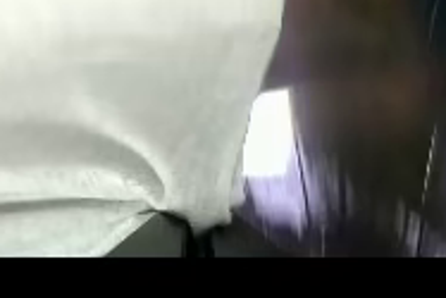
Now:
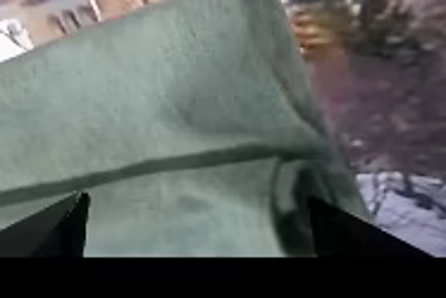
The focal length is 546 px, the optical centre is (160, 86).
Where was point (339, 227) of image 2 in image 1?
on the gripper
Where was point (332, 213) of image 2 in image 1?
on the gripper
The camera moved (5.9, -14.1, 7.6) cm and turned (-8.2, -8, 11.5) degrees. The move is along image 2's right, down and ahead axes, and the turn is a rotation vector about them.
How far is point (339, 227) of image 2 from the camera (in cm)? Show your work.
Same point in image 1: it moves with the camera, so can't triangulate
Depth by eye ~ 16.1 cm
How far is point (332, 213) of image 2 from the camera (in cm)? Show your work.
Same point in image 1: it moves with the camera, so can't triangulate
Depth by eye ~ 17.1 cm
